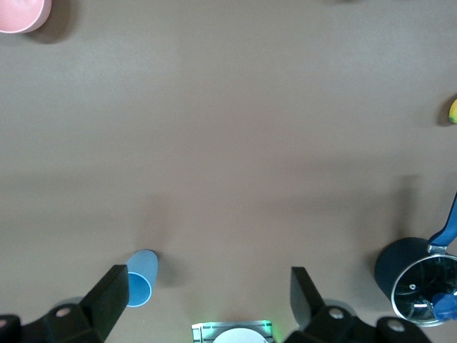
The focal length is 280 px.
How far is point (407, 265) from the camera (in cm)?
55.2
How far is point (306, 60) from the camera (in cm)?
52.4
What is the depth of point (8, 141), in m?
0.553
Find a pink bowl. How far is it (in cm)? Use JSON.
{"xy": [21, 16], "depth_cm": 48.5}
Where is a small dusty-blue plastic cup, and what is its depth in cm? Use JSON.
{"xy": [143, 264], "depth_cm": 56.1}
